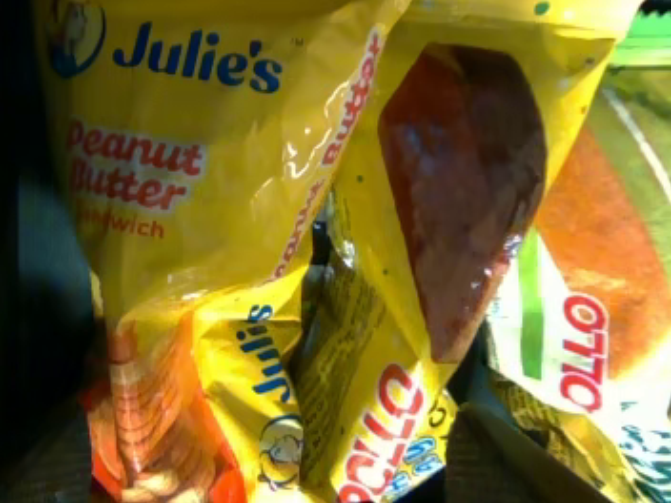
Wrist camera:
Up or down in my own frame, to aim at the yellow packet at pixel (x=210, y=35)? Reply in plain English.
From the wrist cam's viewpoint, getting the tool on the yellow packet at pixel (x=210, y=35) means going up.
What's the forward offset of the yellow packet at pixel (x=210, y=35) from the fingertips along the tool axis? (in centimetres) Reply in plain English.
To be level with the yellow packet at pixel (x=210, y=35), the gripper must still advance 1.2 centimeters.
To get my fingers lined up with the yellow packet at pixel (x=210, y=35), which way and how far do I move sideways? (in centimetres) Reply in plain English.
The TCP must translate sideways to align with the yellow packet at pixel (x=210, y=35), by 0.6 centimeters to the left.
